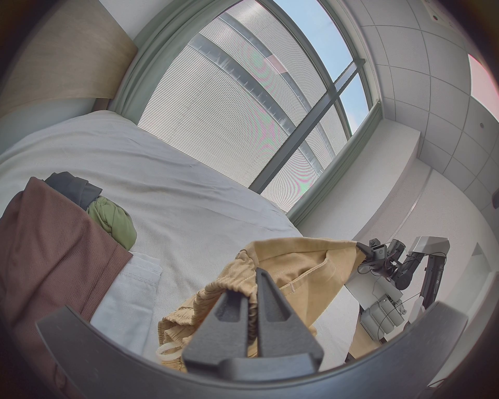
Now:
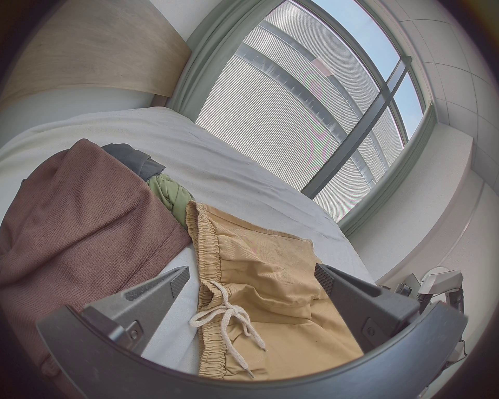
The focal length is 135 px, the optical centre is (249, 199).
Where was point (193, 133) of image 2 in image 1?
[133, 139]
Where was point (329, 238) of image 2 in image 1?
[274, 230]
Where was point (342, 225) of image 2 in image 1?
[291, 214]
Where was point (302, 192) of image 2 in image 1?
[253, 184]
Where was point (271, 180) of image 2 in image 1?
[215, 181]
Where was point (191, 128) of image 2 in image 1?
[132, 132]
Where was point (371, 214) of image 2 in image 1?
[318, 202]
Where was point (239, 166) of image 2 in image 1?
[180, 171]
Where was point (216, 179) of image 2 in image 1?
[154, 190]
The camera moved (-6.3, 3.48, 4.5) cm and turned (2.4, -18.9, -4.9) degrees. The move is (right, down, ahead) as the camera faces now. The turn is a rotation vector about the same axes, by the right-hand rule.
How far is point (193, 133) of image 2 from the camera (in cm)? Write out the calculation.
Match in image 1: (133, 139)
Lens distortion: too large to triangulate
Estimated depth ≈ 68.6 cm
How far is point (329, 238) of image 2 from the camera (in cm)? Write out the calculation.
Match in image 1: (274, 230)
Lens distortion: too large to triangulate
Estimated depth ≈ 72.6 cm
